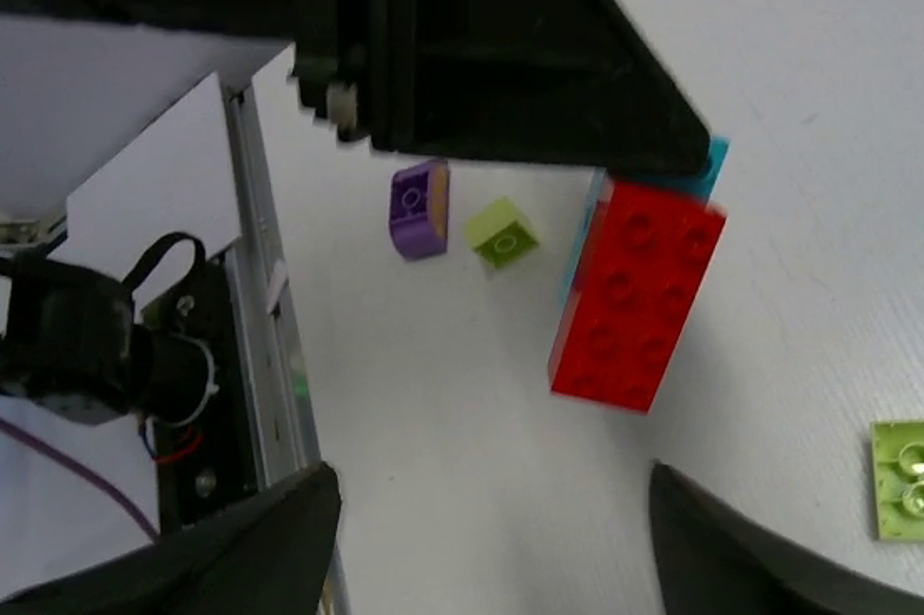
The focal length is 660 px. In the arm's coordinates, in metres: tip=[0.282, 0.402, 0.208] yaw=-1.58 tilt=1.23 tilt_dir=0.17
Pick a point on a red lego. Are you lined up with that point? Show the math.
Red lego: at (652, 238)
Spot straight below the gripper: (683, 546)
Error right in the picture: about 0.033 m, ignoring height (the point only appears left of the landing spot because of the viewpoint)
Error up in the picture: about 0.065 m
Picture right, in the arm's axes = (cos(yaw), sin(yaw)) = (cos(-1.58), sin(-1.58)) = (-0.009, -1.000)
Picture up, in the arm's axes = (-sin(yaw), cos(yaw)) = (1.000, -0.009)
Move = error right * picture right + error up * picture up = 0.033 * (-0.009, -1.000) + 0.065 * (1.000, -0.009) = (0.065, -0.034) m
Target = tip + move = (0.282, 0.402) + (0.065, -0.034) = (0.347, 0.368) m
Length of the move = sqrt(0.065^2 + (-0.034)^2) = 0.073 m
Lined up (within 0.02 m)? 0.073 >= 0.02, so no
